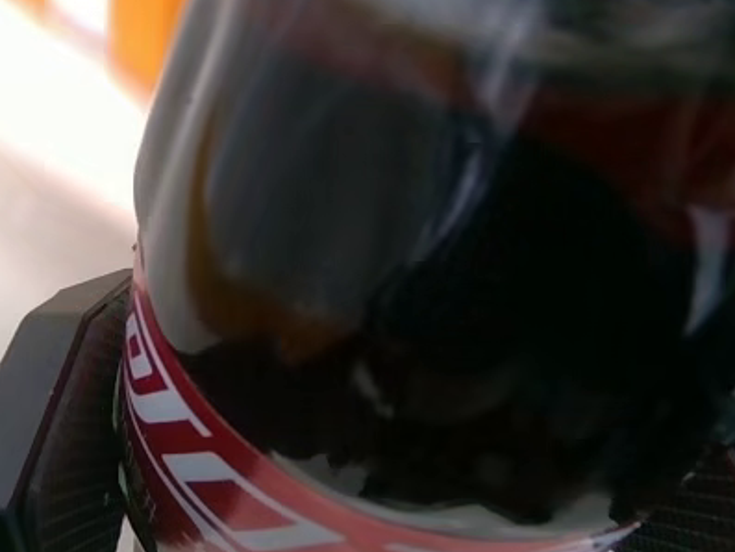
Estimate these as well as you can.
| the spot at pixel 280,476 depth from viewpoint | 0.06 m |
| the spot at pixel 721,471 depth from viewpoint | 0.07 m |
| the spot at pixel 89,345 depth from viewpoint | 0.07 m |
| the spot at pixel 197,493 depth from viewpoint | 0.06 m |
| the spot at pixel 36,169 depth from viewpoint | 0.19 m |
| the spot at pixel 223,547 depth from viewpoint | 0.06 m |
